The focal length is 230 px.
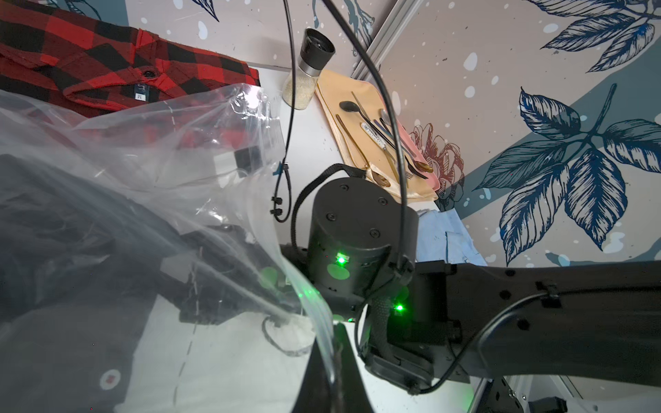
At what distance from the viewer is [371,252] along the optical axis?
12.5 centimetres

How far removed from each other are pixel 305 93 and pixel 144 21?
288mm

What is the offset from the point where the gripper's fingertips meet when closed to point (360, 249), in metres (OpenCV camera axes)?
(0.017, -0.027, 0.029)

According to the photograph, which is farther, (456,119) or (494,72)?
(456,119)

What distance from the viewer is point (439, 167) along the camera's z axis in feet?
2.131

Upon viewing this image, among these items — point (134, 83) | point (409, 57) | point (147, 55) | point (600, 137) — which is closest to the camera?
point (134, 83)

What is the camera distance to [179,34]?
0.430 m

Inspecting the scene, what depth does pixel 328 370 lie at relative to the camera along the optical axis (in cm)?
7.1

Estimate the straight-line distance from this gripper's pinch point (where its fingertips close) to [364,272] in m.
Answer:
0.045

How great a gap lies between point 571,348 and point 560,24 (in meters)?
0.580

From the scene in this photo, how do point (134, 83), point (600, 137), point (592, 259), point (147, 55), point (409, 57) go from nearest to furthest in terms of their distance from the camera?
point (134, 83) → point (147, 55) → point (600, 137) → point (592, 259) → point (409, 57)

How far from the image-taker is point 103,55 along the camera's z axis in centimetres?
30.1

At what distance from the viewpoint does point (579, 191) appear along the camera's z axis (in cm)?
45.9

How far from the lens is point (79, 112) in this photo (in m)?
0.265

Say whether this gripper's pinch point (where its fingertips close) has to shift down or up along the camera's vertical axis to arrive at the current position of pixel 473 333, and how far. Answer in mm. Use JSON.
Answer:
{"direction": "down", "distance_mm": 26}

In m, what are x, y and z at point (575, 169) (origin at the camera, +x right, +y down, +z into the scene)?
(0.488, -0.061, 0.457)

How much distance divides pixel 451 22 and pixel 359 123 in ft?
0.997

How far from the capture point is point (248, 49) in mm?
519

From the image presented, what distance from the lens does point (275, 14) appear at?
50.4 cm

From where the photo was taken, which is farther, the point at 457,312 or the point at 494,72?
the point at 494,72

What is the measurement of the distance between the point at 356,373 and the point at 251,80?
0.465m

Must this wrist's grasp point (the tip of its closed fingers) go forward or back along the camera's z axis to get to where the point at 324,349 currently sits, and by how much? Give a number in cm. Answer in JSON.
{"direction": "back", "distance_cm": 1.8}

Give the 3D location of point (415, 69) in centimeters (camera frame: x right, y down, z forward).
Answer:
(23.9, -34.5, 64.1)

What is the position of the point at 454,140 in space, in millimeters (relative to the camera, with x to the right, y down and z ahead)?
(330, -151, 607)

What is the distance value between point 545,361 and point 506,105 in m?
0.555

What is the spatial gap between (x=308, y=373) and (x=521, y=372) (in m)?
0.138

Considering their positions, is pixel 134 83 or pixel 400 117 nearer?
pixel 134 83
